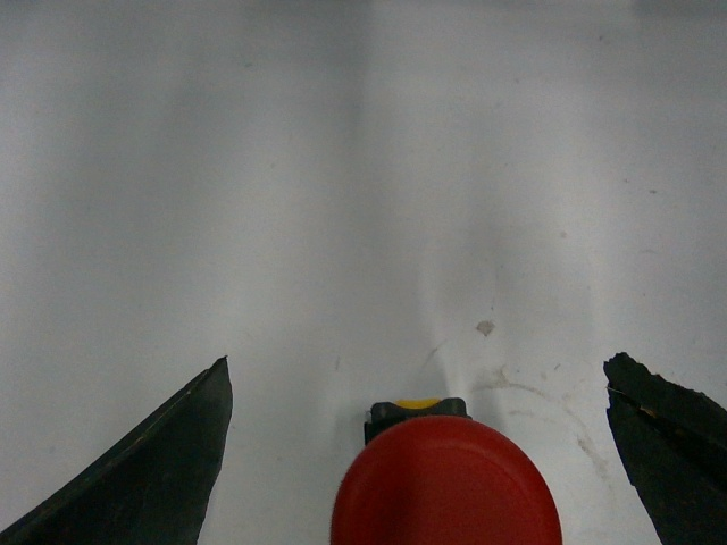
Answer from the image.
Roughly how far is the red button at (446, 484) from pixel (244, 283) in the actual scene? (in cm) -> They're about 10.6 cm apart.
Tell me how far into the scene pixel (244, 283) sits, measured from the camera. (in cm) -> About 15.8 cm from the camera.
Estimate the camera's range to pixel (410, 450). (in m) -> 0.079 m or so.
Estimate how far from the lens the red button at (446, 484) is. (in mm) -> 75 mm, roughly.
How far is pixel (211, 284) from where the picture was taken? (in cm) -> Its depth is about 15.9 cm.
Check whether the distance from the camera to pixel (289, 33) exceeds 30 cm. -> Nope
